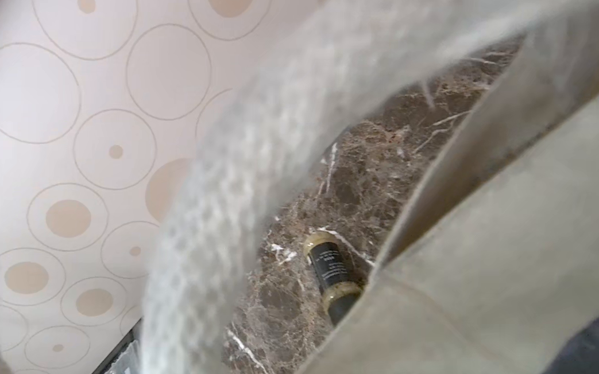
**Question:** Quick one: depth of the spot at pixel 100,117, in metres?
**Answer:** About 0.425 m.

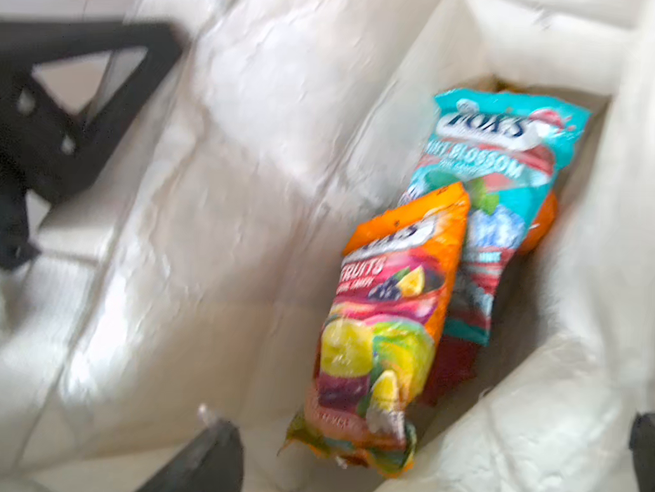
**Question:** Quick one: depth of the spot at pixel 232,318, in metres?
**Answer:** About 0.300 m.

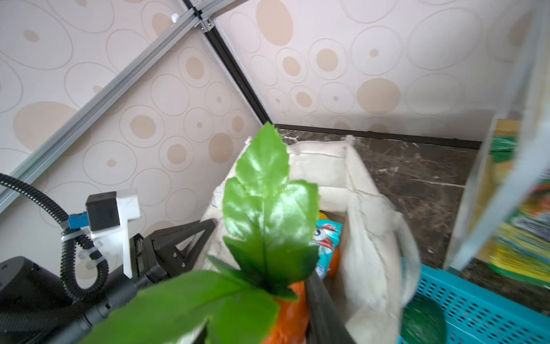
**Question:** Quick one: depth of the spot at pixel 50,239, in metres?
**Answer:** About 0.417 m.

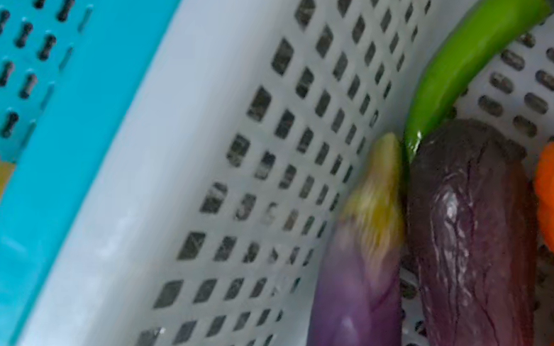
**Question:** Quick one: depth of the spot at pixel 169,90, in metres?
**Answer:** About 0.092 m.

